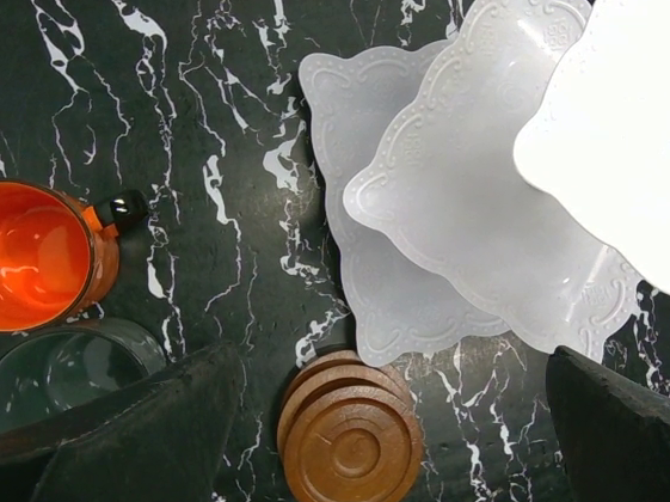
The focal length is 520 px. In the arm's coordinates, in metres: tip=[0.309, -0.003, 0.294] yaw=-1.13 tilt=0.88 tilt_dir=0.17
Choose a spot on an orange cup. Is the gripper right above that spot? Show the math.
Orange cup: at (16, 252)
Where the gripper would land: (289, 297)
Gap right in the picture ~ -0.186 m
Gap up in the picture ~ 0.034 m
Picture right, in the arm's axes = (cos(yaw), sin(yaw)) = (cos(-1.13), sin(-1.13)) = (0.427, -0.904)
Picture up, in the arm's axes = (-sin(yaw), cos(yaw)) = (0.904, 0.427)
Move = gap right * picture right + gap up * picture up = -0.186 * (0.427, -0.904) + 0.034 * (0.904, 0.427) = (-0.049, 0.183) m
New position = tip + move = (0.309, -0.003) + (-0.049, 0.183) = (0.260, 0.180) m
Length of the move = sqrt((-0.049)**2 + 0.183**2) = 0.189 m
Lined up (within 0.02 m)? 0.189 >= 0.02, so no
